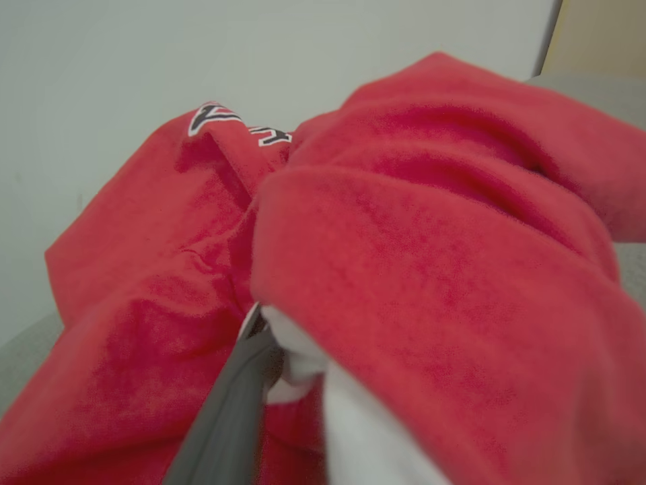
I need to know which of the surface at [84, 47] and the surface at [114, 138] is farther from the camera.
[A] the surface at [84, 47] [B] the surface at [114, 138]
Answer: [B] the surface at [114, 138]
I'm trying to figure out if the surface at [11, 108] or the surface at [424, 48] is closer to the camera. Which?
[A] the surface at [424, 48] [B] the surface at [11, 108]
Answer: [B] the surface at [11, 108]
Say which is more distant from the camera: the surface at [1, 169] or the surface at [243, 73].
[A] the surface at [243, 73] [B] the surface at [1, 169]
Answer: [A] the surface at [243, 73]
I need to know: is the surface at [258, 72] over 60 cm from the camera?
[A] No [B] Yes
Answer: [A] No
